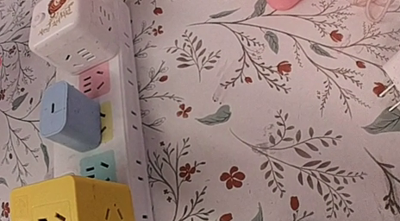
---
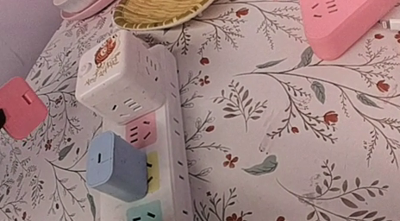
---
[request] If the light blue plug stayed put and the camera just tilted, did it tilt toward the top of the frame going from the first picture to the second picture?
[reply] yes
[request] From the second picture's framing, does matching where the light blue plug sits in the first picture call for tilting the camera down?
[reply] yes
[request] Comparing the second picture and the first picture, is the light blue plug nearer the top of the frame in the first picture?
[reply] yes
